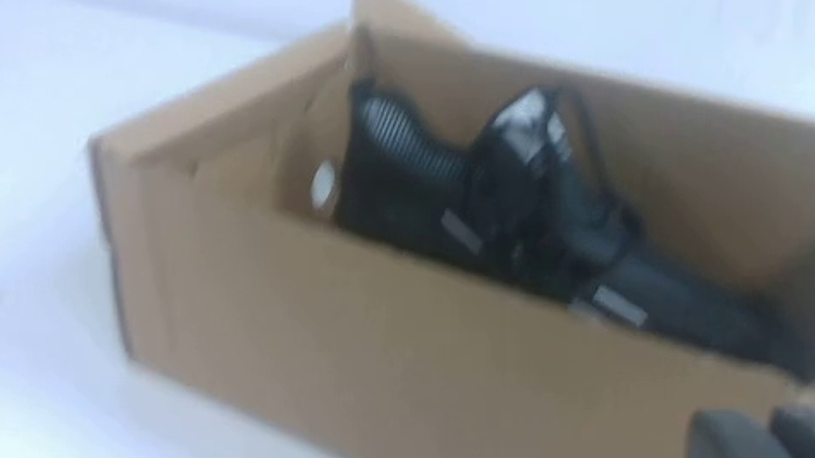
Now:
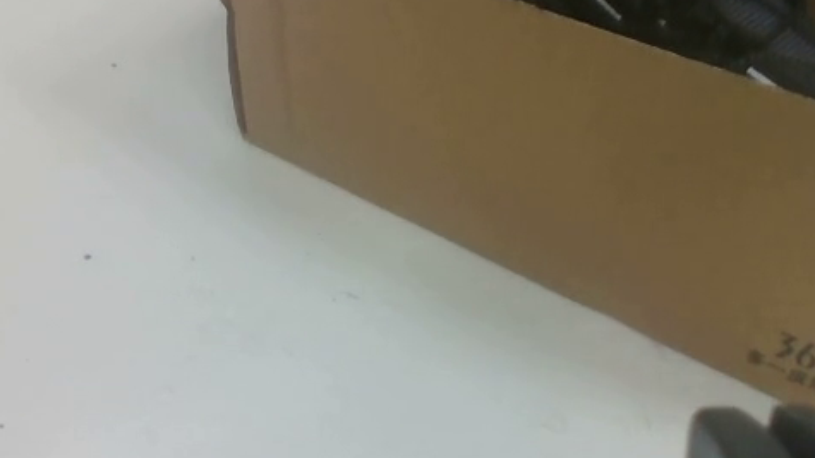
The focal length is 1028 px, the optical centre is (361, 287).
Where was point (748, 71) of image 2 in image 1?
[597, 292]
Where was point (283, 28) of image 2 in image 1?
[166, 265]
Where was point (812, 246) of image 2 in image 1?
out of view
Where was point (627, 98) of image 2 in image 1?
[483, 331]
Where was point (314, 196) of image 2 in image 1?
[200, 423]
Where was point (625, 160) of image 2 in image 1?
[488, 386]
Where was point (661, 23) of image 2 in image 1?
[516, 250]
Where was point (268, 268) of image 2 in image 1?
out of view
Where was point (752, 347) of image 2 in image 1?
out of view
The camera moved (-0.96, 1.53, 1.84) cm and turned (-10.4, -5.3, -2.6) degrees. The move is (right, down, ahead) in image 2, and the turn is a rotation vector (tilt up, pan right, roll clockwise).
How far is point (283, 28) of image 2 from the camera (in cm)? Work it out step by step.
Same point in image 1: (166, 265)
Lens distortion: small
Corrected for the turn = (166, 265) rotated by (10.4, 5.3, 2.6) degrees = (266, 70)
Disparity in y = 70 - 28 = 42 px
Pixels from centre = 70 - 287 = -217 px
Depth = (focal length · move down - pixels from centre · move ahead) / disparity = (1028 · 1.53 - (-217) · 1.84) / 42 = (1572.84 - (-399.28)) / 42 = 1972.12 / 42 = 47.0 cm
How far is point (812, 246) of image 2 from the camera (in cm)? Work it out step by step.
Same point in image 1: out of view, so can't triangulate
Depth ≈ 33.2 cm
